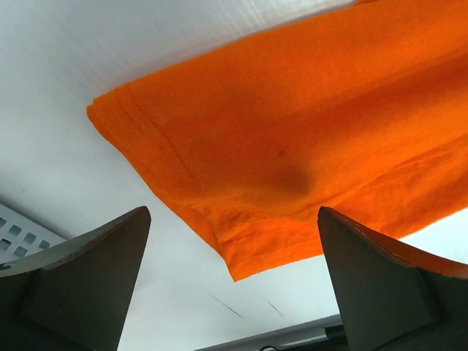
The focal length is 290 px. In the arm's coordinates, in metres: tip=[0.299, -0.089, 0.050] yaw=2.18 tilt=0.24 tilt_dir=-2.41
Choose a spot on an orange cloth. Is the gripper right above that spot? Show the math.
Orange cloth: pixel (337, 110)
Going straight down, the gripper lands at: (233, 192)
Gap right in the picture ≈ 0.050 m
Gap up in the picture ≈ 0.048 m
Picture right, in the arm's axes = (cos(yaw), sin(yaw)) = (cos(2.18), sin(2.18)) = (-0.572, 0.820)
Picture up, in the arm's axes = (-sin(yaw), cos(yaw)) = (-0.820, -0.572)
Move = gap right * picture right + gap up * picture up = 0.050 * (-0.572, 0.820) + 0.048 * (-0.820, -0.572) = (-0.068, 0.014) m
Target = tip + move = (0.299, -0.089) + (-0.068, 0.014) = (0.231, -0.075) m
Length of the move = sqrt((-0.068)^2 + 0.014^2) = 0.069 m
Lined up (within 0.02 m)? 0.069 >= 0.02, so no
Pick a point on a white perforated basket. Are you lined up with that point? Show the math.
White perforated basket: pixel (23, 238)
Going straight down, the gripper lands at: (233, 192)
Gap right in the picture ≈ -0.142 m
Gap up in the picture ≈ -0.043 m
Picture right, in the arm's axes = (cos(yaw), sin(yaw)) = (cos(2.18), sin(2.18)) = (-0.572, 0.820)
Picture up, in the arm's axes = (-sin(yaw), cos(yaw)) = (-0.820, -0.572)
Move = gap right * picture right + gap up * picture up = -0.142 * (-0.572, 0.820) + (-0.043) * (-0.820, -0.572) = (0.116, -0.092) m
Target = tip + move = (0.299, -0.089) + (0.116, -0.092) = (0.415, -0.181) m
Length of the move = sqrt(0.116^2 + (-0.092)^2) = 0.148 m
Lined up (within 0.02 m)? 0.148 >= 0.02, so no
